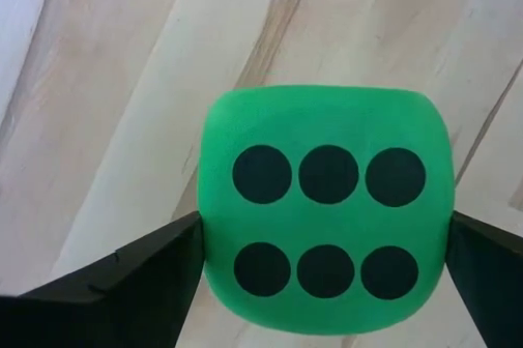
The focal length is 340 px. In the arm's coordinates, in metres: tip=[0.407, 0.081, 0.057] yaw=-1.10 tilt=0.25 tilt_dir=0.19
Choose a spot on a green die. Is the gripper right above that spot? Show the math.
Green die: at (325, 177)
Where the gripper would land: (325, 223)
Error right in the image ≈ -0.003 m
Error up in the image ≈ 0.017 m
Image right, in the arm's axes = (cos(yaw), sin(yaw)) = (cos(-1.10), sin(-1.10)) = (0.454, -0.891)
Image up, in the arm's axes = (-sin(yaw), cos(yaw)) = (0.891, 0.454)
Move = error right * image right + error up * image up = -0.003 * (0.454, -0.891) + 0.017 * (0.891, 0.454) = (0.014, 0.010) m
New position = tip + move = (0.407, 0.081) + (0.014, 0.010) = (0.421, 0.091) m
Length of the move = sqrt(0.014^2 + 0.010^2) = 0.017 m
Lined up (within 0.02 m)? 0.017 < 0.02, so yes
